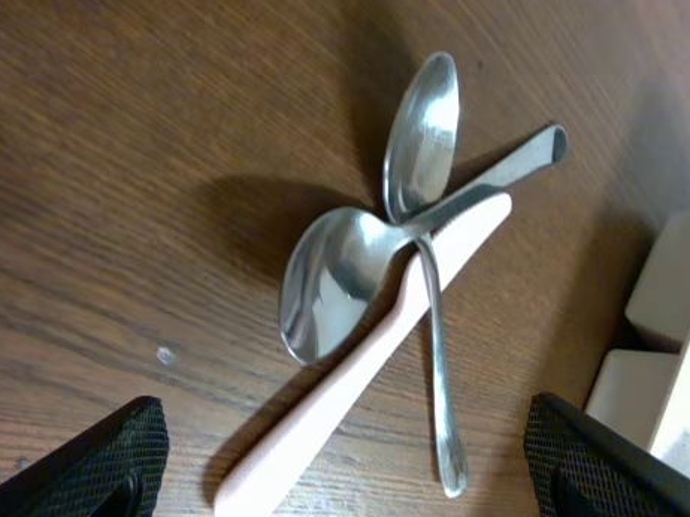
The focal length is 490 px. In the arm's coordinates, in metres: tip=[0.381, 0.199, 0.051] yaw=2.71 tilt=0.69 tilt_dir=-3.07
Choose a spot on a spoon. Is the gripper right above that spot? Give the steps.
Spoon: at (418, 157)
Spot straight below the gripper: (220, 334)
Error right in the image ≈ 0.068 m
Error up in the image ≈ 0.056 m
Image right, in the arm's axes = (cos(yaw), sin(yaw)) = (cos(2.71), sin(2.71)) = (-0.908, 0.418)
Image up, in the arm's axes = (-sin(yaw), cos(yaw)) = (-0.418, -0.908)
Move = error right × image right + error up × image up = 0.068 × (-0.908, 0.418) + 0.056 × (-0.418, -0.908) = (-0.085, -0.022) m
New position = tip + move = (0.381, 0.199) + (-0.085, -0.022) = (0.296, 0.177) m
Distance to move = √((-0.085)² + (-0.022)²) = 0.088 m
Lined up (within 0.02 m)? 0.088 ≥ 0.02, so no
